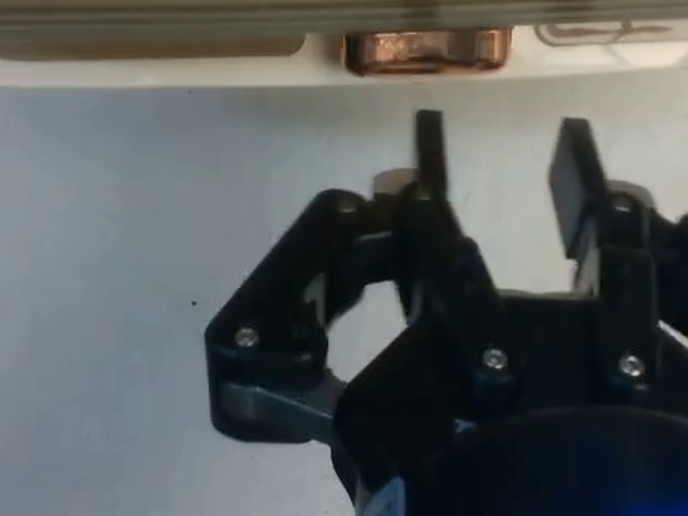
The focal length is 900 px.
Compare the depth of the spot at pixel (x=221, y=477) and the spot at pixel (x=557, y=88); which is closer to the camera?
the spot at pixel (x=557, y=88)
Please determine how far apart the spot at pixel (x=403, y=134) and the spot at pixel (x=221, y=477) are. (in m)
0.20 m
How far is the spot at pixel (x=3, y=489) from where the picture was taken in m?
0.46 m
Quick check: how far is the spot at pixel (x=309, y=454) from the spot at pixel (x=3, y=489) in m?
0.16 m
Depth estimate for the spot at pixel (x=403, y=134), please. (in m)
0.40 m
